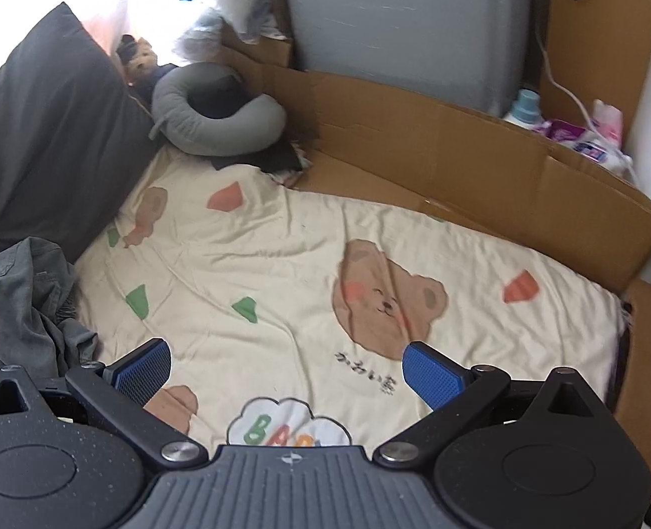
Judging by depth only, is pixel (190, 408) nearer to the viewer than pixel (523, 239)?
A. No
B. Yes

B

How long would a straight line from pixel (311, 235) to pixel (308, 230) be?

0.6 in

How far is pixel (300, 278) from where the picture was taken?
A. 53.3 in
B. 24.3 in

B

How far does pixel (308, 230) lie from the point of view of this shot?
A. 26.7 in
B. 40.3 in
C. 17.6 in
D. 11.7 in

A

